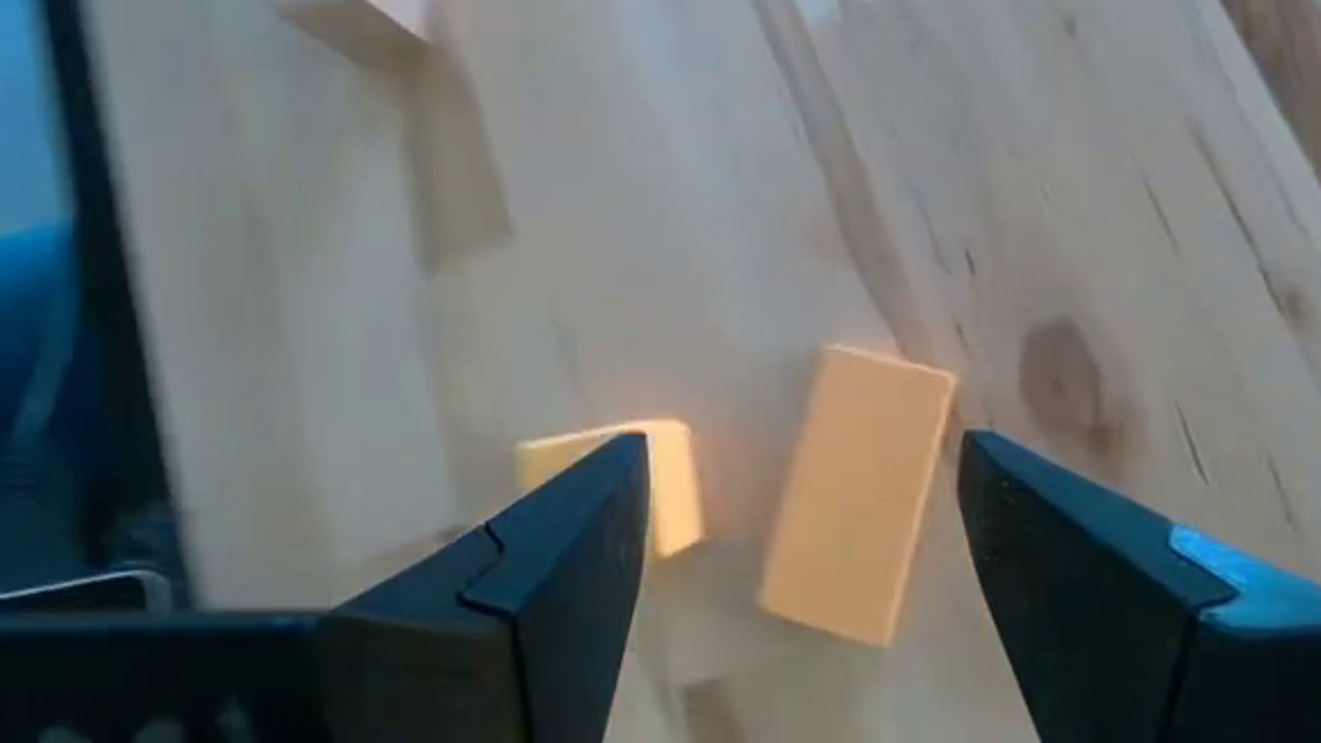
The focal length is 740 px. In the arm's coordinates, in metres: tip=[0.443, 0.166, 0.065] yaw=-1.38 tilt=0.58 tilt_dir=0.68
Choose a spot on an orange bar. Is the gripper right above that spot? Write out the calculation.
Orange bar: at (858, 491)
Going straight down, the gripper lands at: (858, 458)
Offset right in the picture ~ 0.000 m
Offset up in the picture ~ -0.007 m
Picture right, in the arm's axes = (cos(yaw), sin(yaw)) = (cos(-1.38), sin(-1.38)) = (0.190, -0.982)
Picture up, in the arm's axes = (-sin(yaw), cos(yaw)) = (0.982, 0.190)
Move = offset right * picture right + offset up * picture up = 0.000 * (0.190, -0.982) + (-0.007) * (0.982, 0.190) = (-0.007, -0.001) m
Target = tip + move = (0.443, 0.166) + (-0.007, -0.001) = (0.436, 0.165) m
Distance to move = sqrt((-0.007)**2 + (-0.001)**2) = 0.007 m
Lined up (within 0.02 m)? 0.007 < 0.02, so yes
